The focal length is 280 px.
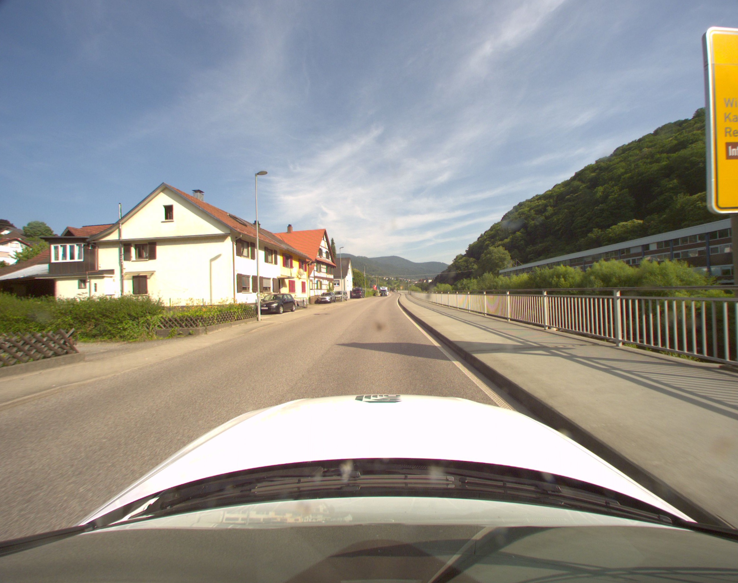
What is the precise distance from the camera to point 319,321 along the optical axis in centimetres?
1513

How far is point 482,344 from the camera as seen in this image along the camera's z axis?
22.3ft

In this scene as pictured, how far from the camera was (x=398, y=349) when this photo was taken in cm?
736

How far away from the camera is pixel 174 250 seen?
749 inches

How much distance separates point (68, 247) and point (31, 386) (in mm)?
22892

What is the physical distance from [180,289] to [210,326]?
35.1 ft

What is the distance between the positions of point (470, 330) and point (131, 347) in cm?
1079

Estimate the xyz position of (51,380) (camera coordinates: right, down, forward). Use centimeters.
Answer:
(-570, 157, 488)

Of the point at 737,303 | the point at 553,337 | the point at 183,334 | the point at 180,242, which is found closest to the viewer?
the point at 553,337

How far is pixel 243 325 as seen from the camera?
13.1m

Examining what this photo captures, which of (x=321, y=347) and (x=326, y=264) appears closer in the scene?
(x=321, y=347)

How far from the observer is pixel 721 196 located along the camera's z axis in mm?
3772

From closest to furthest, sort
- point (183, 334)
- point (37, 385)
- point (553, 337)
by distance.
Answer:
1. point (37, 385)
2. point (553, 337)
3. point (183, 334)

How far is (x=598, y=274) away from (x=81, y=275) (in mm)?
59358

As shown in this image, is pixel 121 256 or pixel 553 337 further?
pixel 121 256

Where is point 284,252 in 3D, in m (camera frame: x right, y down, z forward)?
(-8.94, -3.69, 27.61)

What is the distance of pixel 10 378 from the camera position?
4.97m

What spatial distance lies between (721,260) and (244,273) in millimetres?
72023

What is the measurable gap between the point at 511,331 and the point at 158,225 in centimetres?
2265

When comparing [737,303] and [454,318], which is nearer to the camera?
[454,318]

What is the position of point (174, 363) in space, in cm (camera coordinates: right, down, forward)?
(-447, 163, 617)

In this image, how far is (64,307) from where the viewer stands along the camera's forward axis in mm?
10576

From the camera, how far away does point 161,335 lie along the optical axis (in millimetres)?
10185
